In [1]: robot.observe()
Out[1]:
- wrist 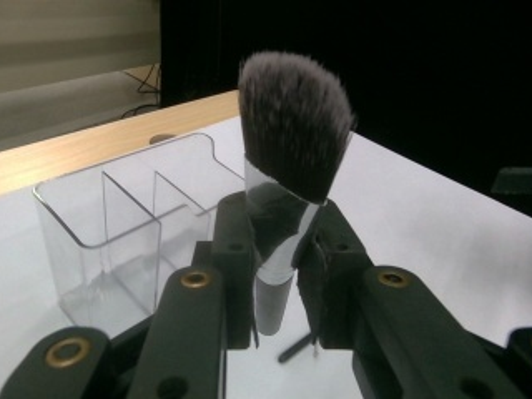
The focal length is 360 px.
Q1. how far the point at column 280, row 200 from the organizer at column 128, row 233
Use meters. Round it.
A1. 0.13

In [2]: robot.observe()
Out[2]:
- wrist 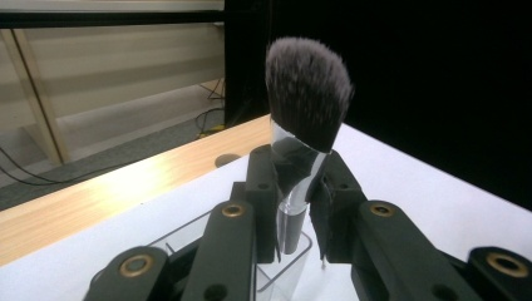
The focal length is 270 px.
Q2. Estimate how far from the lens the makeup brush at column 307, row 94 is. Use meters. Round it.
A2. 0.06

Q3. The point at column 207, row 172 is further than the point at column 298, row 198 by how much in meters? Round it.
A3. 0.32

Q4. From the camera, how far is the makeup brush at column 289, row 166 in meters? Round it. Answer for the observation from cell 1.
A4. 0.07

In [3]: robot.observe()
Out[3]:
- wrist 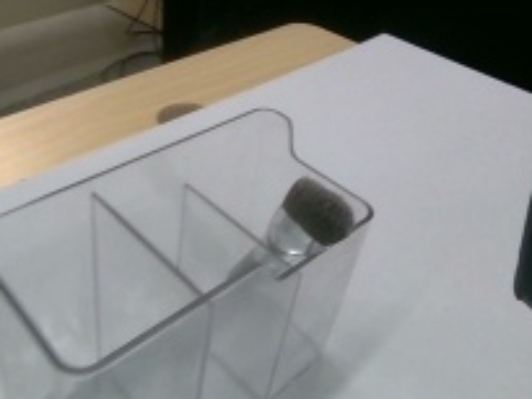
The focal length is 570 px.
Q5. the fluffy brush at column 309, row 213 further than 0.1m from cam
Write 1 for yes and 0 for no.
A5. 1

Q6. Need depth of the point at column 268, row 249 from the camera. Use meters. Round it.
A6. 0.19

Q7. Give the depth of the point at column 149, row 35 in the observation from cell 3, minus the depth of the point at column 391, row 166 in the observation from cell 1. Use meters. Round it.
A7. 1.53

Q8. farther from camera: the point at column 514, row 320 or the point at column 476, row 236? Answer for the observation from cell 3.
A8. point at column 476, row 236

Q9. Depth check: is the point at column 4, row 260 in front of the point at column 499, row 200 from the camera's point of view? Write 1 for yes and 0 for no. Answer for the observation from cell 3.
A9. 1

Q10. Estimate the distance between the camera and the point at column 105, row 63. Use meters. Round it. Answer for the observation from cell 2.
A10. 1.22

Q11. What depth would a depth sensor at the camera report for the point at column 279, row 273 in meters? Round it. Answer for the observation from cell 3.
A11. 0.18

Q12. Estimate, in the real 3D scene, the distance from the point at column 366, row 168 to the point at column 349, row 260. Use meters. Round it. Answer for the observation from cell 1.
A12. 0.44

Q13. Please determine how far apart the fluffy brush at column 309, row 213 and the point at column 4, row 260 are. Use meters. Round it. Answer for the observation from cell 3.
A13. 0.09

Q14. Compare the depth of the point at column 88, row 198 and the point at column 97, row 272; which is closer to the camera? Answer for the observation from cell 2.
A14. point at column 97, row 272

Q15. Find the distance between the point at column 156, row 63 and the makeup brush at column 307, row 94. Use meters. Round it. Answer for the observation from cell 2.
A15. 1.52

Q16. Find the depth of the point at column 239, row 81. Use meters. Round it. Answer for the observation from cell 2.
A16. 1.39

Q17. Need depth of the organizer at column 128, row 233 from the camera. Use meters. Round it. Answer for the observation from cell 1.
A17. 0.18

